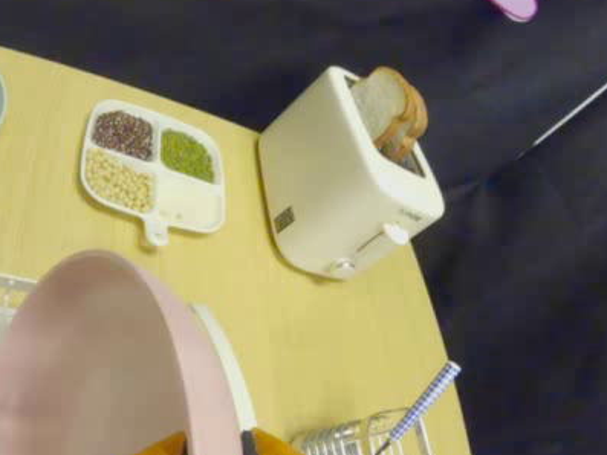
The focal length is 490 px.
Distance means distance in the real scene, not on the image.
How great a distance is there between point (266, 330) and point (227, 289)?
0.204 feet

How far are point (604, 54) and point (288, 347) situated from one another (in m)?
0.87

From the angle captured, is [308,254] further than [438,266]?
No

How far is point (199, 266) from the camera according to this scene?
1.578 feet

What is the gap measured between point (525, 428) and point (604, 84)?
792 mm

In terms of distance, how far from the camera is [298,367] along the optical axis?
47.5 cm

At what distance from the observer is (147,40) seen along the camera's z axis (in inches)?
23.25

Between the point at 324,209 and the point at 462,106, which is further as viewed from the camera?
the point at 462,106

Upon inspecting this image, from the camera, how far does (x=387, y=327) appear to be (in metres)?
0.61

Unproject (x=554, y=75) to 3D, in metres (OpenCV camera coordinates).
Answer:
(0.486, -0.327, 0.802)

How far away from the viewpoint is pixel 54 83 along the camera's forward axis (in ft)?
1.64

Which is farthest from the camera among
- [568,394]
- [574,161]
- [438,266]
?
[438,266]

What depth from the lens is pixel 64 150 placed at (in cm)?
45.0

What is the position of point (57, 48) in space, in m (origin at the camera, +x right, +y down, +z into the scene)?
(-0.315, -0.281, 0.555)

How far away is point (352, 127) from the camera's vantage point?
486mm

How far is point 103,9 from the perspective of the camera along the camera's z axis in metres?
0.53

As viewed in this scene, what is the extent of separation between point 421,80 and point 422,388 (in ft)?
1.78

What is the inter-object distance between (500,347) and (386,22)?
0.71 m

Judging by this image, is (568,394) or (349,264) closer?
(349,264)

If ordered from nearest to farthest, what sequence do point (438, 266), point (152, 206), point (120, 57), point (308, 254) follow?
point (152, 206), point (308, 254), point (120, 57), point (438, 266)

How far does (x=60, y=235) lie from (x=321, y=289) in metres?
0.31

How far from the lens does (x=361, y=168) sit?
1.511 feet

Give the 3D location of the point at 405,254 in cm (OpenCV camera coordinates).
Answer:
(16.1, 4.6, 75.9)
